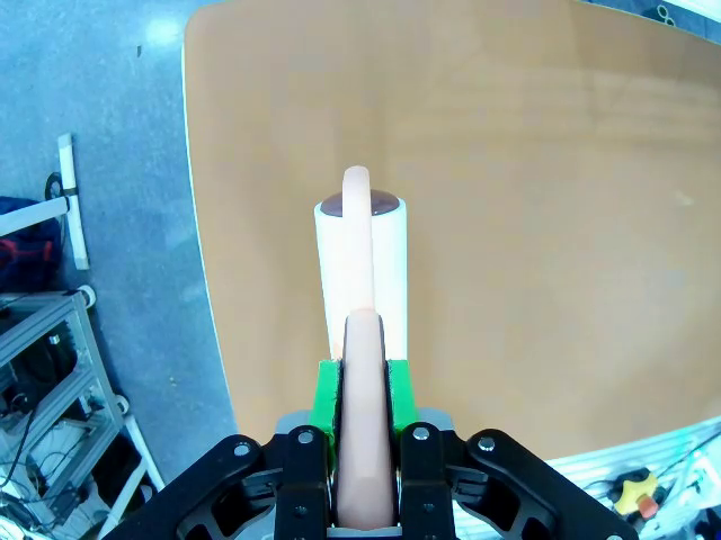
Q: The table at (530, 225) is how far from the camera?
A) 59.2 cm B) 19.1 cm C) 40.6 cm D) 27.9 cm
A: C) 40.6 cm
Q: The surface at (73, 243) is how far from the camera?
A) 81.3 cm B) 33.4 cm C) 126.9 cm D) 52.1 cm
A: C) 126.9 cm
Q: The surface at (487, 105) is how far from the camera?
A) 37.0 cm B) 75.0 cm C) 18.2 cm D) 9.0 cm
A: A) 37.0 cm
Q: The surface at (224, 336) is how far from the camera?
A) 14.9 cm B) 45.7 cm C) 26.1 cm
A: B) 45.7 cm
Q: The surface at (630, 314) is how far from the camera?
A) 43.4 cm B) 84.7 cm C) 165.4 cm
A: A) 43.4 cm
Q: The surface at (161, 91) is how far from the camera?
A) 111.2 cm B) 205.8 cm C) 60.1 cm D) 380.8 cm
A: A) 111.2 cm
